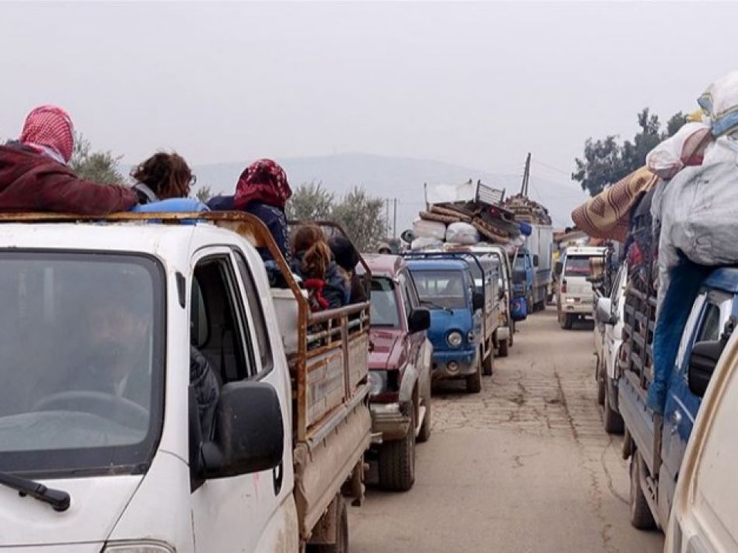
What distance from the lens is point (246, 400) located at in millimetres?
3477

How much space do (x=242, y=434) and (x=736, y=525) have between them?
1.37 metres

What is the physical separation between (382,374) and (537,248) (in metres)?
31.1

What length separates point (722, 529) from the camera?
2994 mm

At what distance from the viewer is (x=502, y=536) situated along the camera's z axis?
8.69 meters

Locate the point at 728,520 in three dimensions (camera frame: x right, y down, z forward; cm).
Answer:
(85, 58, 294)

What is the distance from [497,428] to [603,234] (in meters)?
3.54

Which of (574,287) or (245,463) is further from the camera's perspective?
(574,287)

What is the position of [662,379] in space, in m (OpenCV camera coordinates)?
(1.65, 0.58, 6.94)

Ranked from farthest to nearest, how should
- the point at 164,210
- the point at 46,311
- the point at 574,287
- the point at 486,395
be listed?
the point at 574,287 > the point at 486,395 > the point at 164,210 > the point at 46,311

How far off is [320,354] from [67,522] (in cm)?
274

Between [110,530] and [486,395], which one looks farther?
[486,395]

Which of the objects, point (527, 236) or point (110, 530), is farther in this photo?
point (527, 236)

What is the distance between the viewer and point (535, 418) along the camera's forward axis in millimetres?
14642

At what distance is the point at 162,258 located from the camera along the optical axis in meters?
3.79

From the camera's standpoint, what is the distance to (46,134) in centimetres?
537

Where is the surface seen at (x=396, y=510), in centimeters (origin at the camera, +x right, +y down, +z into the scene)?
(22, 185, 968)

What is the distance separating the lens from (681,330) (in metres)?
7.03

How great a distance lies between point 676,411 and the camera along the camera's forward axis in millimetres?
6185

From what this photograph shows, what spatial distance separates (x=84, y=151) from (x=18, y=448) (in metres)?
22.3

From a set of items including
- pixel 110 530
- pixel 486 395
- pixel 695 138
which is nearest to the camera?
pixel 110 530

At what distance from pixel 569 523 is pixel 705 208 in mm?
3413

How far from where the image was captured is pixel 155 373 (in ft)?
11.5
